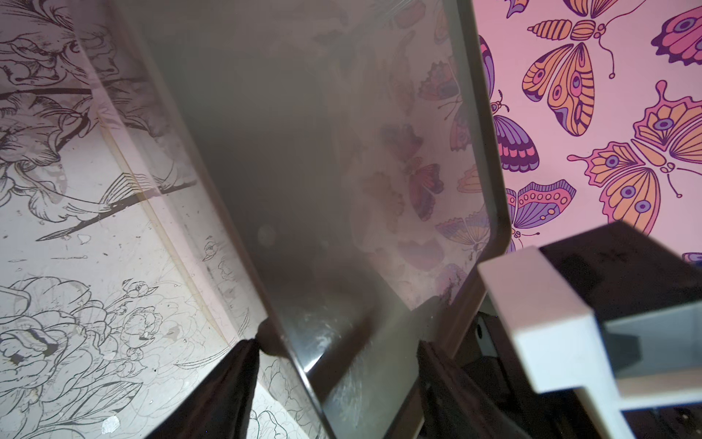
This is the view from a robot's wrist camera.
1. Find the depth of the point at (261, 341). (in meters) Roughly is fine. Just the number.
0.09
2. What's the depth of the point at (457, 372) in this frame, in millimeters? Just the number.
78
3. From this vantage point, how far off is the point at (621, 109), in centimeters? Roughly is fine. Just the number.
44
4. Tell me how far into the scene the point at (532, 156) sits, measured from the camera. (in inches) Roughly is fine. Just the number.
22
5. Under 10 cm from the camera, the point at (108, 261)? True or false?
false
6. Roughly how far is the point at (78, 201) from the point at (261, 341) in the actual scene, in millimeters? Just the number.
210
